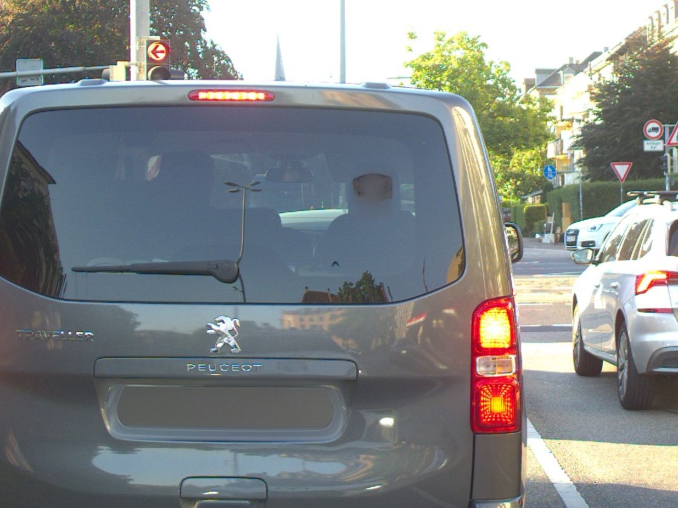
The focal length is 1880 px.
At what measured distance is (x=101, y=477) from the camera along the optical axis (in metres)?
5.60

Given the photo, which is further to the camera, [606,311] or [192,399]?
[606,311]

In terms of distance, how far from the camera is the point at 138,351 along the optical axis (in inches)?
219

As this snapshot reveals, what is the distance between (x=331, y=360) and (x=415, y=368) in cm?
25

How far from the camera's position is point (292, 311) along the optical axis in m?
5.58

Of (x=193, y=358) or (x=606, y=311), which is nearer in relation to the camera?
(x=193, y=358)

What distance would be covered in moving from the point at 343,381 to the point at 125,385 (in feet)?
2.13

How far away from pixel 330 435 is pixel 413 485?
284 millimetres

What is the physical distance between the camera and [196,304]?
562 cm

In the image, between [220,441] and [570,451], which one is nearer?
[220,441]

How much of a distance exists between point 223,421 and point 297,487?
30 centimetres

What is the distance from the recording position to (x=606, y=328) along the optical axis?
1554 centimetres

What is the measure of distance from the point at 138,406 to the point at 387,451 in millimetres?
750

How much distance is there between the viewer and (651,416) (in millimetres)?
13600

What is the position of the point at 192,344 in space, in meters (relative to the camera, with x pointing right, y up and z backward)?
(-0.43, -0.27, -5.57)

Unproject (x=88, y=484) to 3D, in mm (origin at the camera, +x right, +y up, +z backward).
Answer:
(-742, -680, -5607)

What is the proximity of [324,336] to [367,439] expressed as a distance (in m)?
0.33

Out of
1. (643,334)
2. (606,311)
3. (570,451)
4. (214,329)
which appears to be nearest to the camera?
(214,329)

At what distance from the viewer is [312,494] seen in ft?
18.3

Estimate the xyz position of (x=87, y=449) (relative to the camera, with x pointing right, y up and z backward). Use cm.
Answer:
(-74, -58, -559)

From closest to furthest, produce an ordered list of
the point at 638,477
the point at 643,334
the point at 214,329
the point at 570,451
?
1. the point at 214,329
2. the point at 638,477
3. the point at 570,451
4. the point at 643,334

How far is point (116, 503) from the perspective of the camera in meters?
5.57

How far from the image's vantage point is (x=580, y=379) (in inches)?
642
